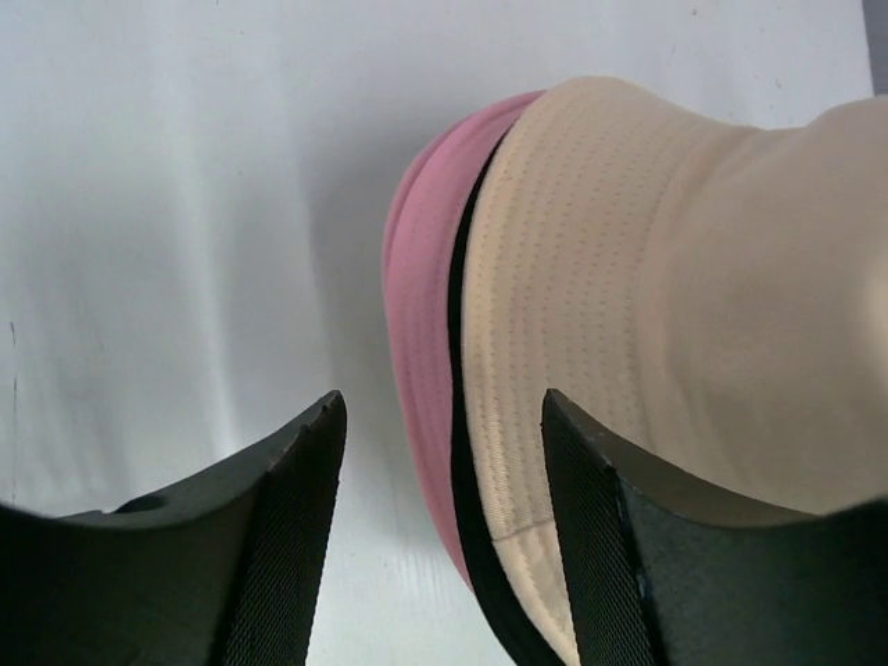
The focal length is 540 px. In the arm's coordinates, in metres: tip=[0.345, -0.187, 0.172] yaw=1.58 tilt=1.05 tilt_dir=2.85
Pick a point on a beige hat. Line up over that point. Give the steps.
Beige hat: pixel (618, 236)
Spot straight below the gripper: (312, 396)
Gap right in the image: about 0.071 m
Gap up in the image: about 0.055 m
Image right, in the arm's axes = (cos(yaw), sin(yaw)) = (cos(1.58), sin(1.58)) = (-0.009, 1.000)
Image up, in the arm's axes = (-sin(yaw), cos(yaw)) = (-1.000, -0.009)
Move = gap right * image right + gap up * image up = 0.071 * (-0.009, 1.000) + 0.055 * (-1.000, -0.009) = (-0.056, 0.071) m
New position = tip + move = (0.345, -0.187) + (-0.056, 0.071) = (0.289, -0.116) m
Length of the move = sqrt((-0.056)^2 + 0.071^2) = 0.090 m
Lined up before moving (within 0.02 m)? 0.090 >= 0.02, so no
